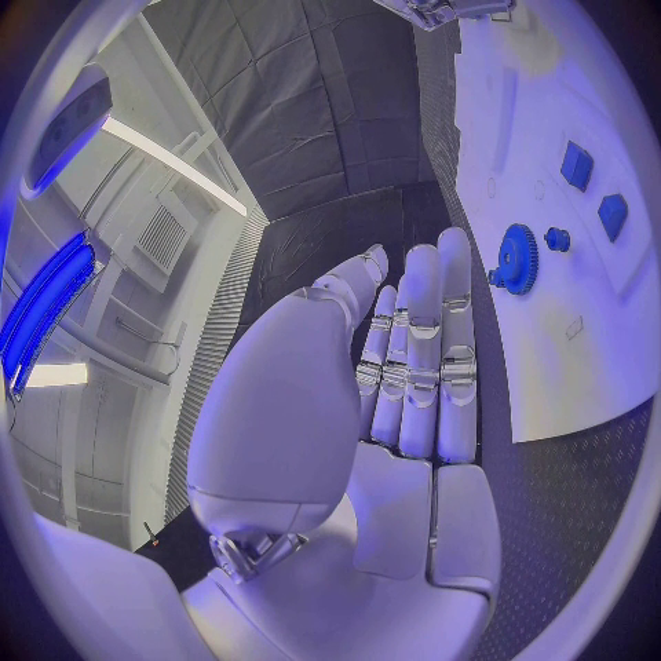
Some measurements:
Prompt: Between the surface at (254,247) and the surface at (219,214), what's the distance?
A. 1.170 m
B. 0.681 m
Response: A. 1.170 m

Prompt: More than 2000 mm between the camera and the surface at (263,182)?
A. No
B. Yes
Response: A. No

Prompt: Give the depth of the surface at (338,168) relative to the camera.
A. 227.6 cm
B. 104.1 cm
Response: B. 104.1 cm

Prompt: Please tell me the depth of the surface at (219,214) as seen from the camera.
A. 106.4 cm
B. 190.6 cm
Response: B. 190.6 cm

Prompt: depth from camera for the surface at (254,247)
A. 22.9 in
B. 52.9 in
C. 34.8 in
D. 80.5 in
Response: B. 52.9 in

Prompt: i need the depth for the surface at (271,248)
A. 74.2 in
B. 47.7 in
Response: B. 47.7 in

